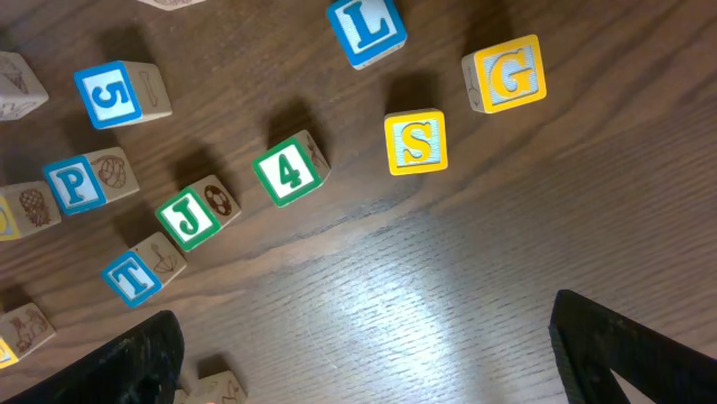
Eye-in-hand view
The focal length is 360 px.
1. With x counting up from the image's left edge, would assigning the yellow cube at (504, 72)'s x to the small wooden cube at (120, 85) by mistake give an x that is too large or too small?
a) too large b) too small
a) too large
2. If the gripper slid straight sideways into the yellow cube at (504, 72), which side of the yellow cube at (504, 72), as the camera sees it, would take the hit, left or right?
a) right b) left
b) left
